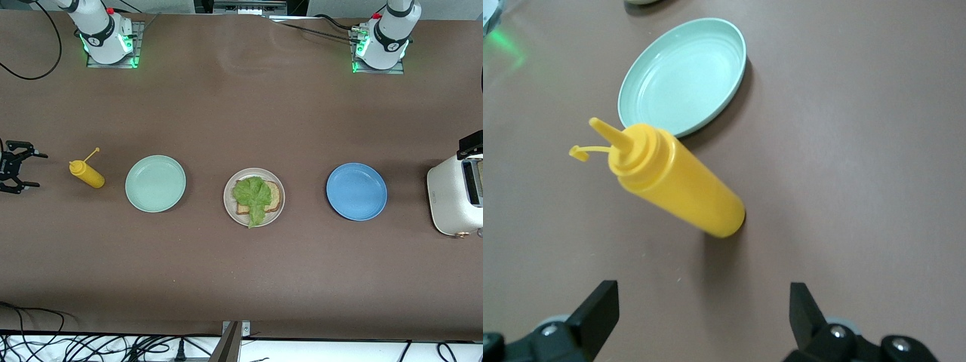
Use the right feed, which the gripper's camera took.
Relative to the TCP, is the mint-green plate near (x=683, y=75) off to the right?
no
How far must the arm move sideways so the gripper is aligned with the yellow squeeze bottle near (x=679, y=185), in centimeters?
left: 2.0 cm
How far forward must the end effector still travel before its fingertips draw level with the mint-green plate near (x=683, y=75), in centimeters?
about 27.9 cm
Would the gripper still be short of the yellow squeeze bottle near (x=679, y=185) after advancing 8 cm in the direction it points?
no
